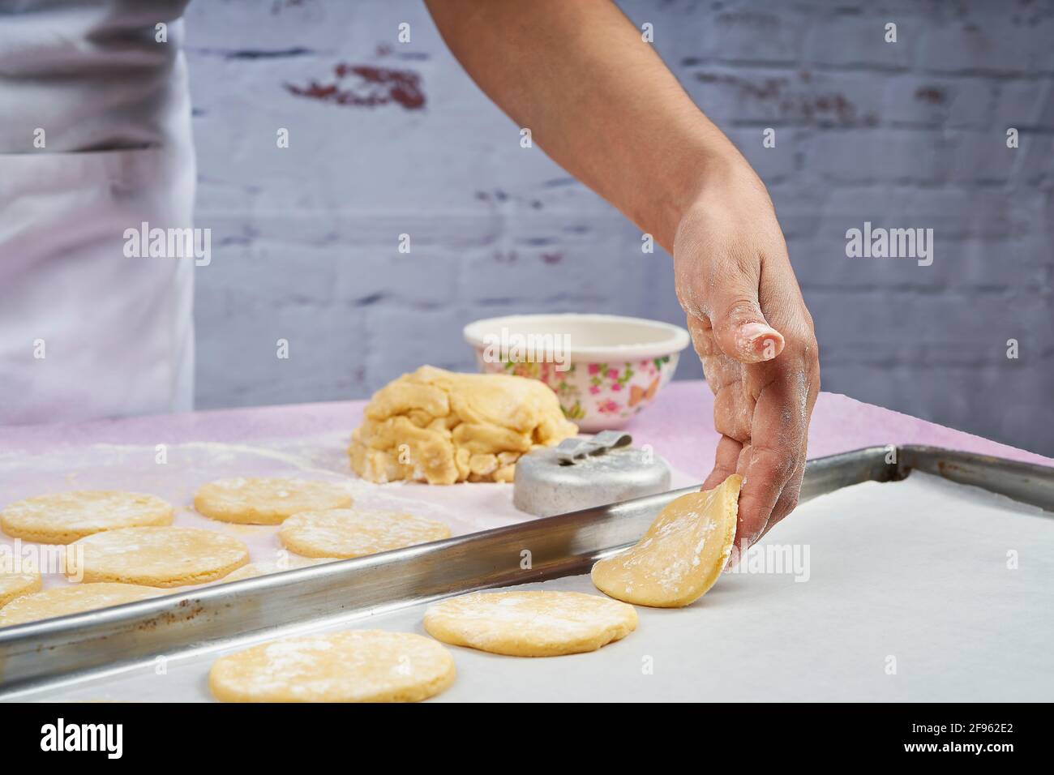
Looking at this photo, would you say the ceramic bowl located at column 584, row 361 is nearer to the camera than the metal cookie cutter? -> no
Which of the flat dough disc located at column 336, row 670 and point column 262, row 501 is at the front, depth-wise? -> the flat dough disc located at column 336, row 670
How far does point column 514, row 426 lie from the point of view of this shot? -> 89.7 centimetres
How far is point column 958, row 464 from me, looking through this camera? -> 85.0 centimetres
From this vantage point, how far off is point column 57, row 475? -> 87.4 centimetres
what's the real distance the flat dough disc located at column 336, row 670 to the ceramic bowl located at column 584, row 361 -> 37.5 centimetres
